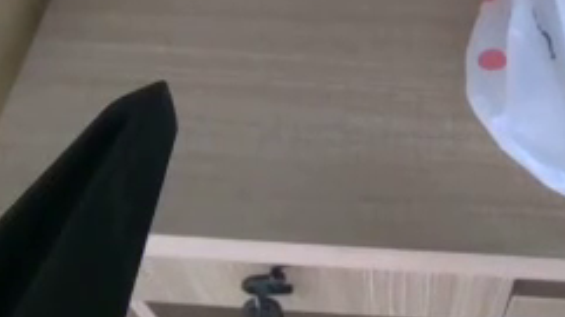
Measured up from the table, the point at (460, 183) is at 0.000 meters.
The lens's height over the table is 0.385 meters.
